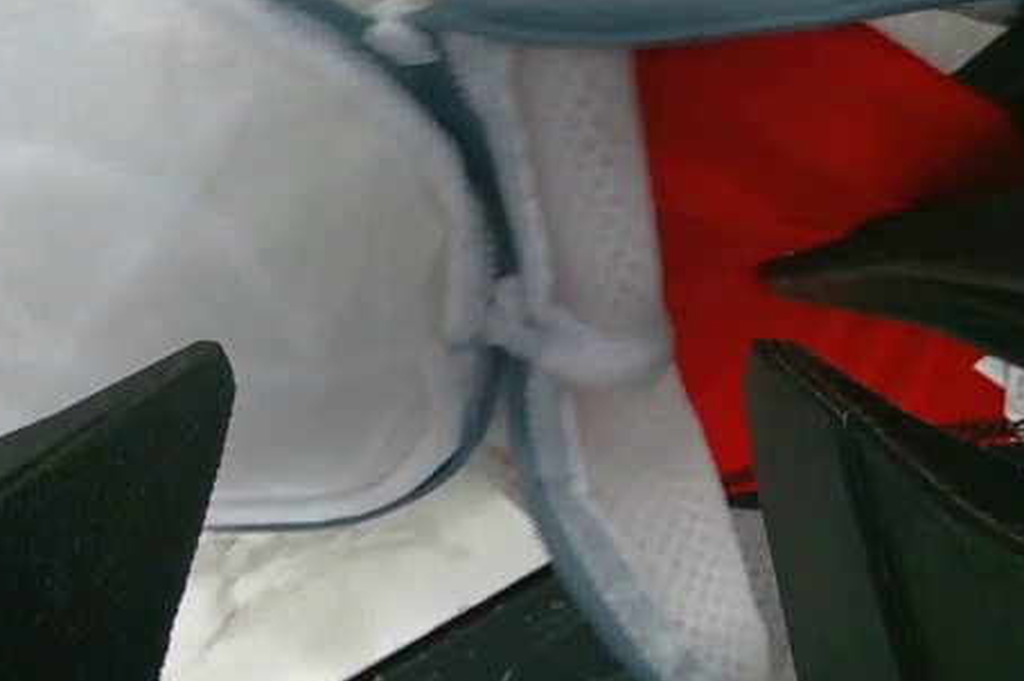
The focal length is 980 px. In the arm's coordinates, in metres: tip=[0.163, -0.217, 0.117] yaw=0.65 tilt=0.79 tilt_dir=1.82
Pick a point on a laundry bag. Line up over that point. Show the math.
Laundry bag: pixel (14, 149)
Going straight down, the gripper lands at: (443, 330)
Gap right in the image ≈ -0.066 m
Gap up in the image ≈ 0.032 m
Image right, in the arm's axes = (cos(yaw), sin(yaw)) = (cos(0.65), sin(0.65)) = (0.796, 0.605)
Image up, in the arm's axes = (-sin(yaw), cos(yaw)) = (-0.605, 0.796)
Move = gap right × image right + gap up × image up = -0.066 × (0.796, 0.605) + 0.032 × (-0.605, 0.796) = (-0.072, -0.014) m
Target = tip + move = (0.163, -0.217) + (-0.072, -0.014) = (0.091, -0.231) m
Distance to move = √((-0.072)² + (-0.014)²) = 0.073 m
Lined up before moving (within 0.02 m)? 0.073 ≥ 0.02, so no
